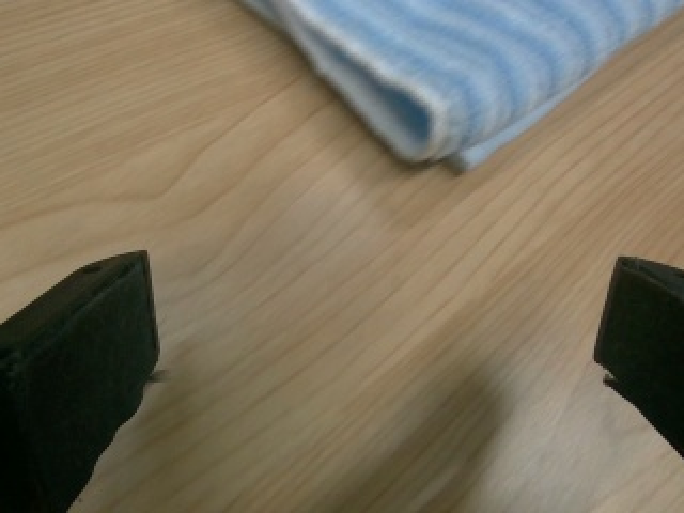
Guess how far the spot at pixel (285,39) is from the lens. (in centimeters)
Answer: It's about 15.9 centimeters away.
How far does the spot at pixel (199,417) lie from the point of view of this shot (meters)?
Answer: That's 0.104 meters.
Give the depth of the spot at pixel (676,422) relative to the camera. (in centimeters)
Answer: Looks like 7.4 centimeters.
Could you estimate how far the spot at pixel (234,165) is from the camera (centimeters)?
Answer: 13.4 centimeters.
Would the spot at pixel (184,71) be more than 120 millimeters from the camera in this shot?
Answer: Yes.
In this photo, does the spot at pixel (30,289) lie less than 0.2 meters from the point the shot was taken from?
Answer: Yes.
